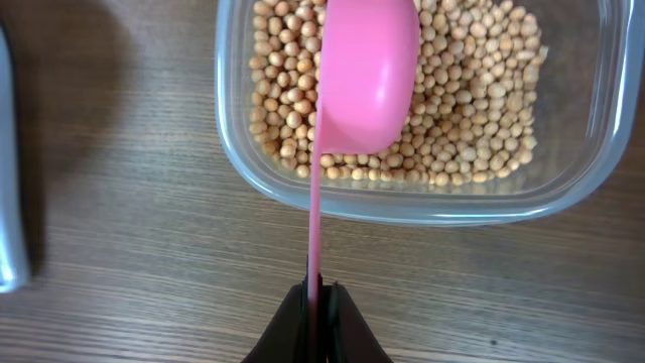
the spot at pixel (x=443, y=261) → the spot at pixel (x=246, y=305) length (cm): 13.2
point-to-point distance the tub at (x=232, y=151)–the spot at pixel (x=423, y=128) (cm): 9.4
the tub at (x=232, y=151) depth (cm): 13.3
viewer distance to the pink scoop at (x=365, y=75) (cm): 11.1
